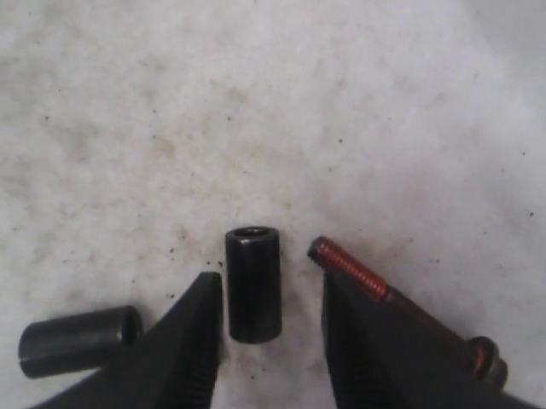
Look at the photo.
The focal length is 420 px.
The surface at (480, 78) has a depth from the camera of 139 mm.
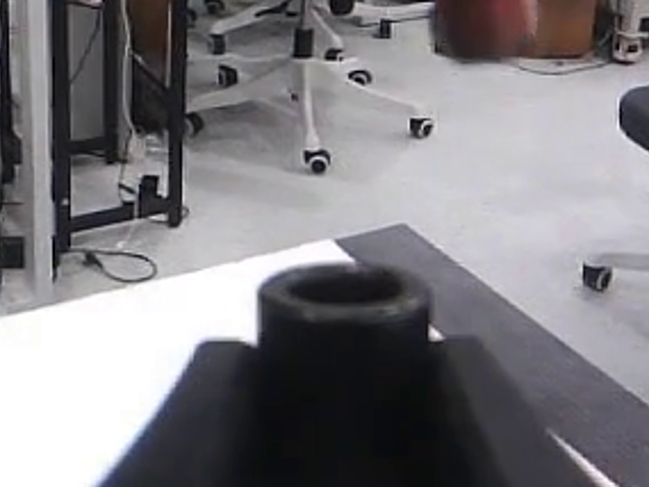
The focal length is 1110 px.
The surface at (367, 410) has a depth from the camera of 106 mm.
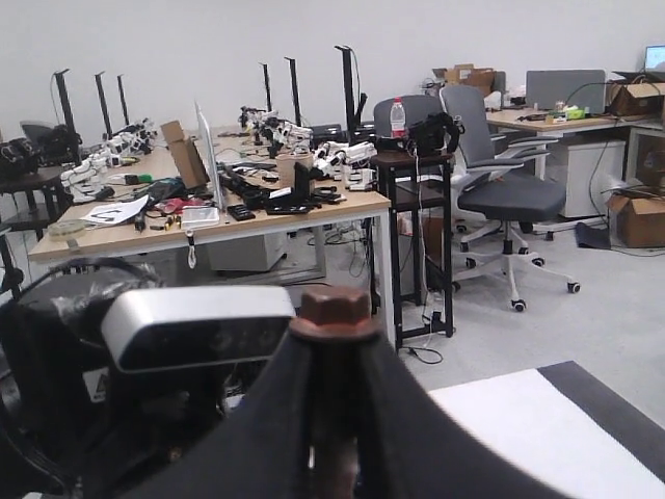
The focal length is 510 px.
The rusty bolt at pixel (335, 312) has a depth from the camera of 109 mm.
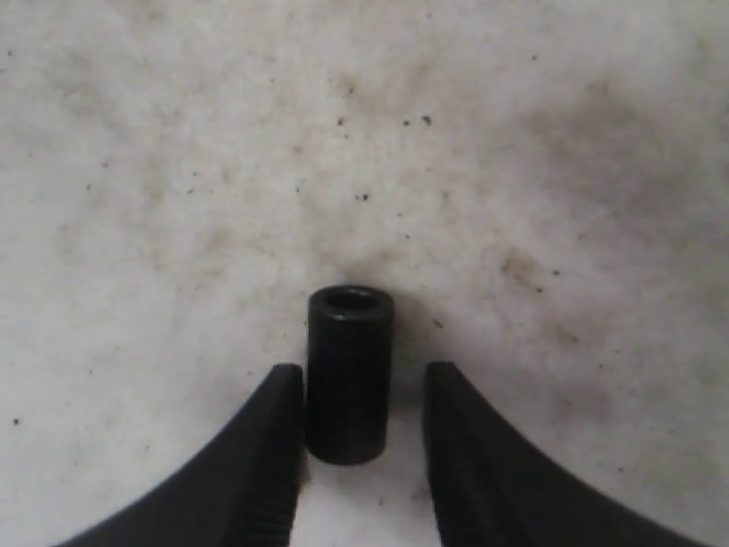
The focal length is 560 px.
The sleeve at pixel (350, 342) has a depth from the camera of 106 mm.
